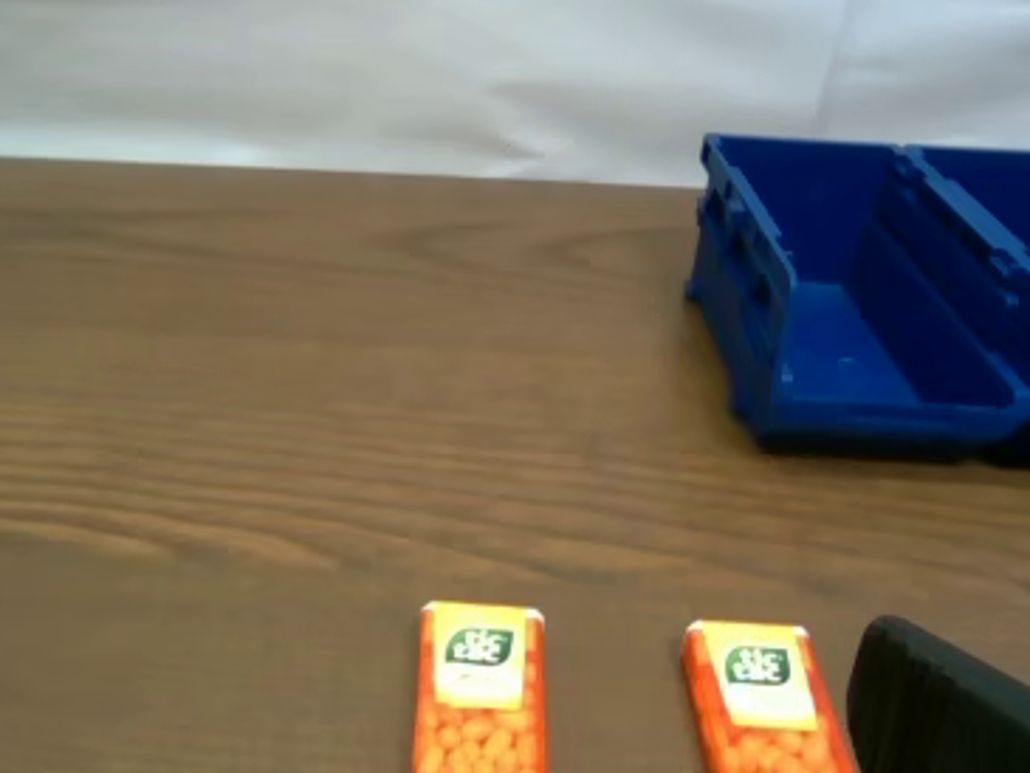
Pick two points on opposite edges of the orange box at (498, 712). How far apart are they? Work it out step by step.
Real size ≈ 3.6 cm
Opposite edges: (419, 712), (543, 712)
Size in the image = 543 − 419 = 124 px
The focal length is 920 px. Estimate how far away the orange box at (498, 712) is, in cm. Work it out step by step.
Depth = focal length × real size ÷ size in the image = 920 × 3.6 ÷ 124 = 26.7 cm
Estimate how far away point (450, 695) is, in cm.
26.7
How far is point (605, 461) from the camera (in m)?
0.374
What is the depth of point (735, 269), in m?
0.397
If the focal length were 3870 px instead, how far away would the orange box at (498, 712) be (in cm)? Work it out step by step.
Depth = focal length × real size ÷ size in the image = 3870 × 3.6 ÷ 124 = 112.4 cm
